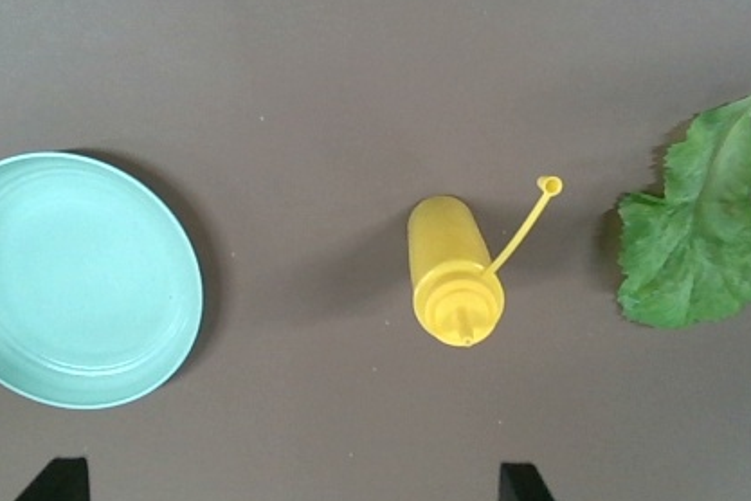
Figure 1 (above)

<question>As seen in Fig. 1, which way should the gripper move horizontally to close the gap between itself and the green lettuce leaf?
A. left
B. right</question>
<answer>B. right</answer>
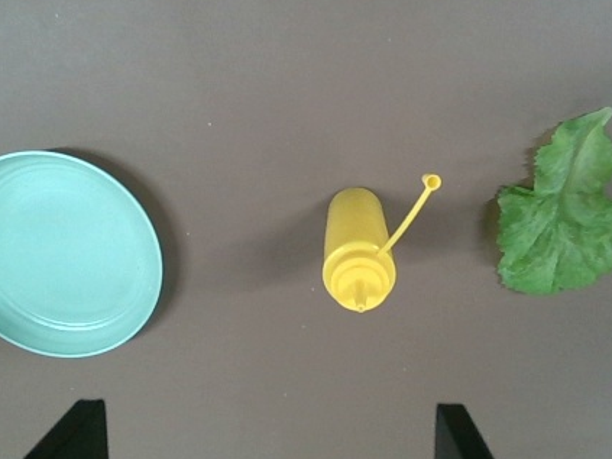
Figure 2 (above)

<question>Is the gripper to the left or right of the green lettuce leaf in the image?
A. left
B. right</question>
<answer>A. left</answer>
